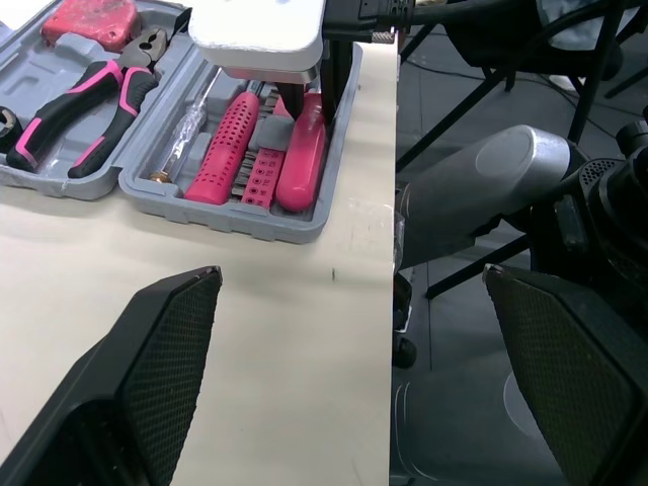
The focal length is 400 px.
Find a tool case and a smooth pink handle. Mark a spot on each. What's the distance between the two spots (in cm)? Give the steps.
Tool case: pixel (38, 71), depth ~ 27.0 cm
Smooth pink handle: pixel (300, 172), depth ~ 23.1 cm
Difference in the image plane ~ 19.8 cm
Depth difference = 27.0 - 23.1 = 3.9 cm
Total distance = sqrt(difference in the image plane**2 + depth difference**2) = sqrt(19.8**2 + 3.9**2) = 20.2 cm
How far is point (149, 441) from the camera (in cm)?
6.2
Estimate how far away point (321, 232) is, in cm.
22.4
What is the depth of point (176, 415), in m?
0.072
